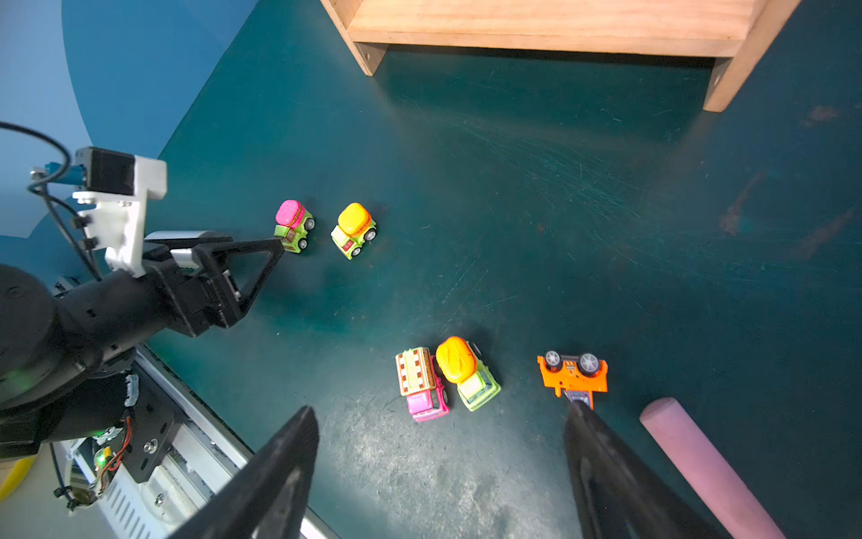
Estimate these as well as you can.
[request] tool tip to the pink handle, distance please
Answer in centimetres. Roughly is fine.
[reply] 19 centimeters.
[request] Determine the axial distance between the fingertips and the orange vehicle. Answer in centimetres. Roughly is fine.
[reply] Close to 9 centimeters.
[request] Is the orange vehicle rightward of where the gripper currently is? Write 1 for yes and 0 for no.
[reply] 1
